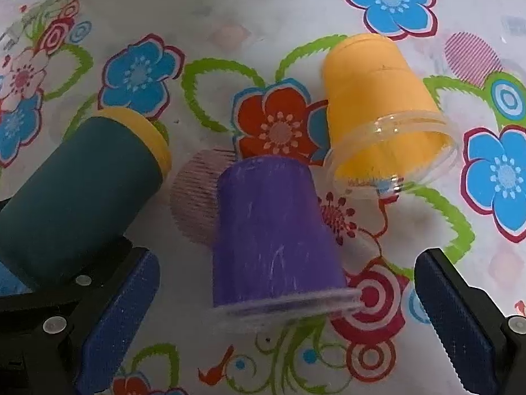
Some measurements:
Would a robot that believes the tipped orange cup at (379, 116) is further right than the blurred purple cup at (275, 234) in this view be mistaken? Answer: no
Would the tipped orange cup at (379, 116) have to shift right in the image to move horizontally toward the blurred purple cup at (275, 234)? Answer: no
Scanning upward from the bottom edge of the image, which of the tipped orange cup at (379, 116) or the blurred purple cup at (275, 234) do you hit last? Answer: the tipped orange cup
